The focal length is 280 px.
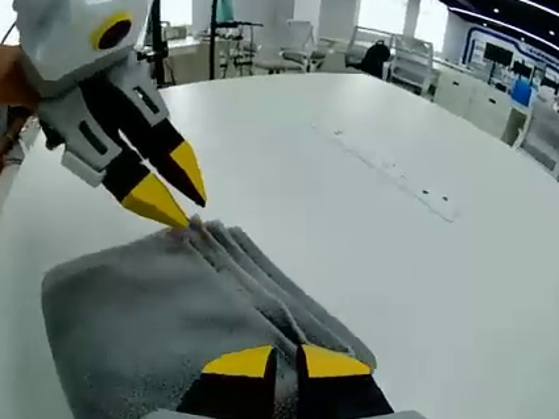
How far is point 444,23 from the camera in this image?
4706 millimetres

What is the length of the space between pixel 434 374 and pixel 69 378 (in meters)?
0.27

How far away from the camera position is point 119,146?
161 mm

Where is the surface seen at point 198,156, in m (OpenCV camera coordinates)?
(-0.118, -0.079, 0.390)

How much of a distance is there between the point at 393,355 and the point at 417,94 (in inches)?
110.75

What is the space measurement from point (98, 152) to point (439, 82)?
288.0cm

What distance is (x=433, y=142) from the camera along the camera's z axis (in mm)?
514

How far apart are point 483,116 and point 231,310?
103.35 inches

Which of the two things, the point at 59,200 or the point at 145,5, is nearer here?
the point at 145,5

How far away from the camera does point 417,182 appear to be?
1.233ft

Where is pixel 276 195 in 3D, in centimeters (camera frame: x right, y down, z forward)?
(-0.4, -1.6, 32.4)

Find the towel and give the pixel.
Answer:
[145, 324]

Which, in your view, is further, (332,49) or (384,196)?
(332,49)

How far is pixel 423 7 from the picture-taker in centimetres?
453.9

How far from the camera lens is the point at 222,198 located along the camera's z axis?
12.37 inches

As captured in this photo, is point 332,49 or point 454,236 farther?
point 332,49

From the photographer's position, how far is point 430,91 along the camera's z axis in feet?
7.61

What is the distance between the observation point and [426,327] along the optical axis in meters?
0.20
